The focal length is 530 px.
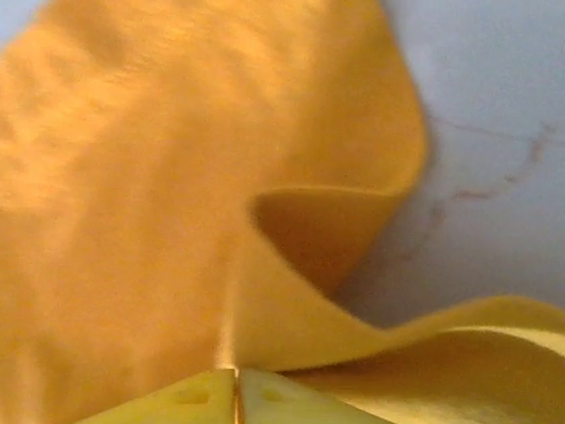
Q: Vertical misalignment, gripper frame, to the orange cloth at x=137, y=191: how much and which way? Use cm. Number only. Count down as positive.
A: -2.4
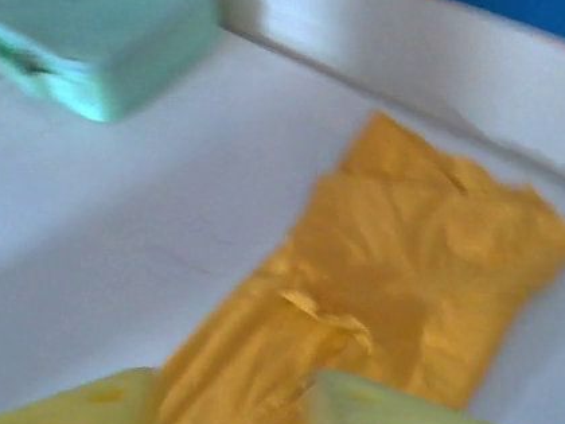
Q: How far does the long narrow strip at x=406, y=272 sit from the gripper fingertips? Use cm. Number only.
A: 41.0
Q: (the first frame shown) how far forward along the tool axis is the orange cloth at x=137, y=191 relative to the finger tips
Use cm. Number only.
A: 3.4
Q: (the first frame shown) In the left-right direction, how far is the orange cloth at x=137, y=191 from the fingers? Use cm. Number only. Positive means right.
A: -2.1
